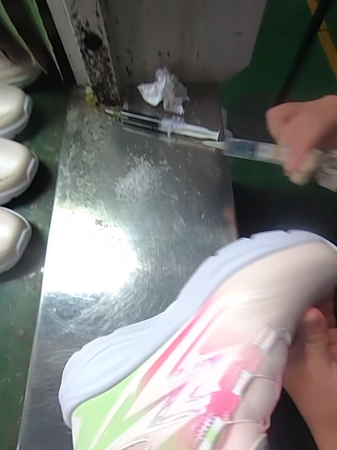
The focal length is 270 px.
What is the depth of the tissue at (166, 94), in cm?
39.1
